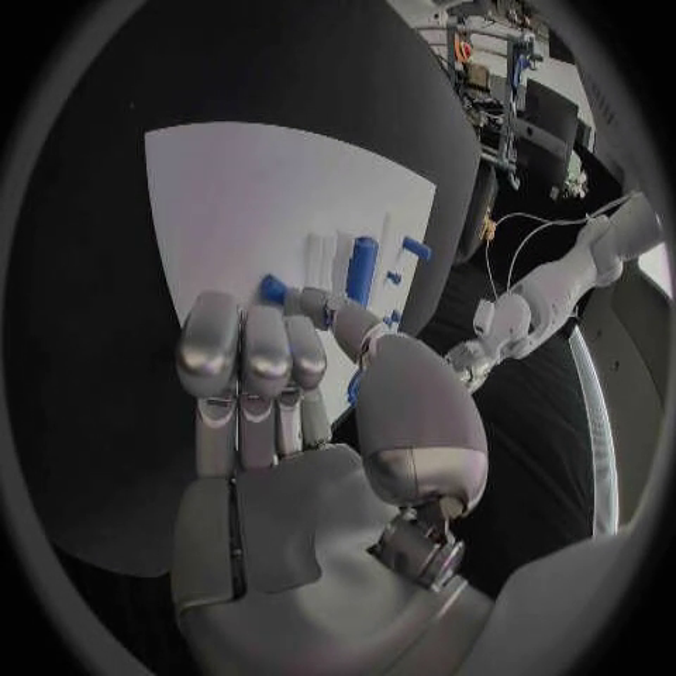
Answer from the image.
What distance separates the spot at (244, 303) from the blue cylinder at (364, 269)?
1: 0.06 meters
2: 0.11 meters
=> 2
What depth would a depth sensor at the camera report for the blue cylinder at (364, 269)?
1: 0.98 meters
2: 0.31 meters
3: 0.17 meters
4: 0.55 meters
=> 3
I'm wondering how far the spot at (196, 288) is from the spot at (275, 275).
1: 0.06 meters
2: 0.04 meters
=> 1
